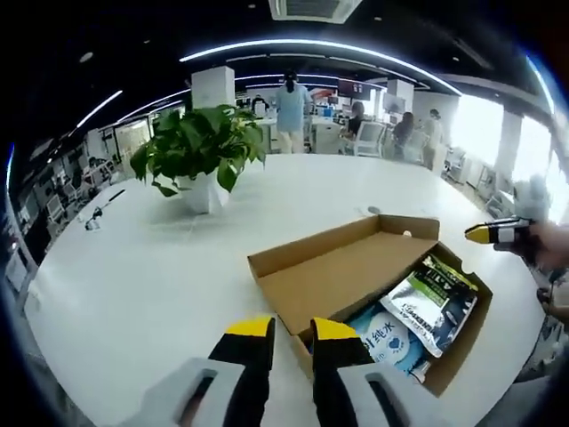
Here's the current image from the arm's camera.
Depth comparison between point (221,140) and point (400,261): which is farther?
point (221,140)

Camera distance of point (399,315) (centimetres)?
19.3 centimetres

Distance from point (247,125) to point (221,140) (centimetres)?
11.7 centimetres

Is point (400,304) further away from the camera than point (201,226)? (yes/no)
no

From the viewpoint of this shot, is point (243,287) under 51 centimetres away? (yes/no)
yes

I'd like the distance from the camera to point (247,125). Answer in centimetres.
44.3 centimetres

